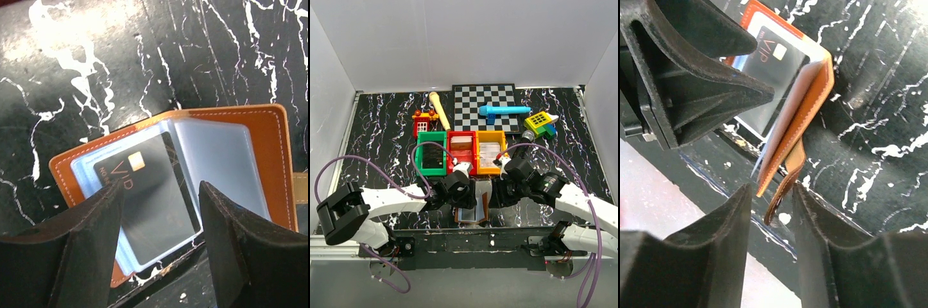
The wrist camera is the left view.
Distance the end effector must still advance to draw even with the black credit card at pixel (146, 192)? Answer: 0.3 in.
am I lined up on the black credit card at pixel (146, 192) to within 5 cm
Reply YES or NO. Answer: YES.
